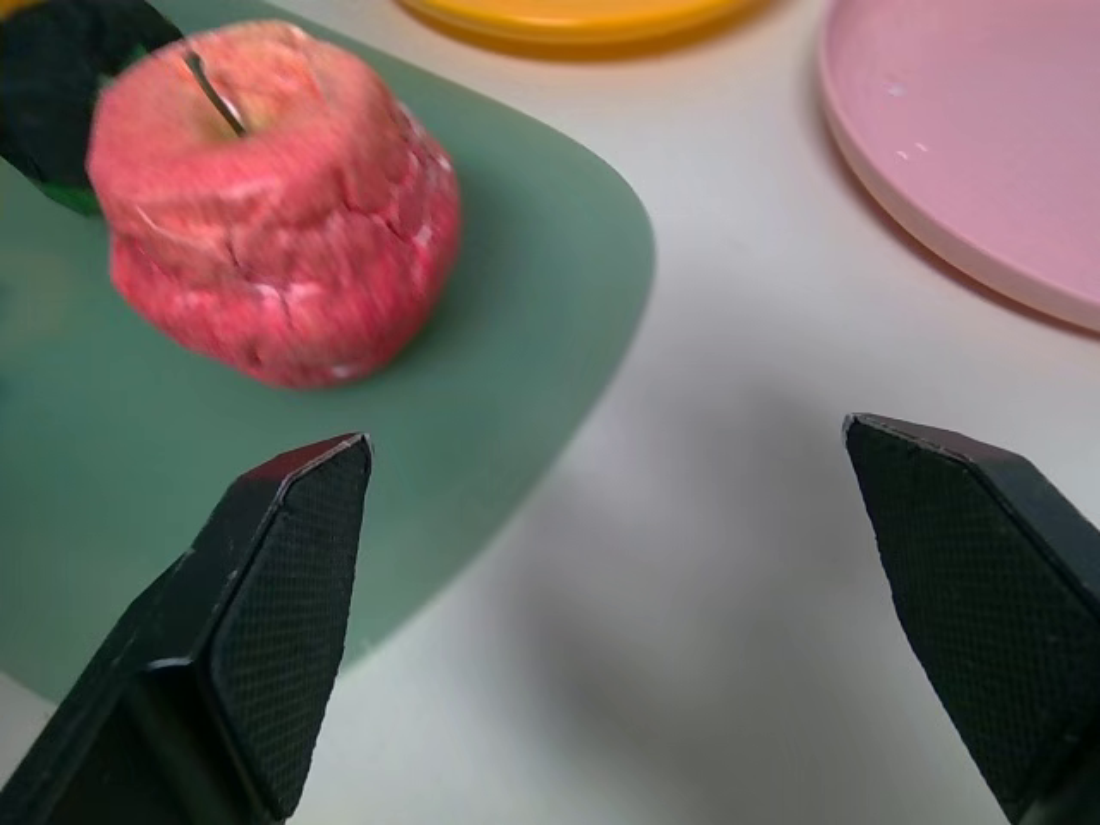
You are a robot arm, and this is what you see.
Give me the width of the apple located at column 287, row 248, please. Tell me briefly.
Probably around 3.1 in.
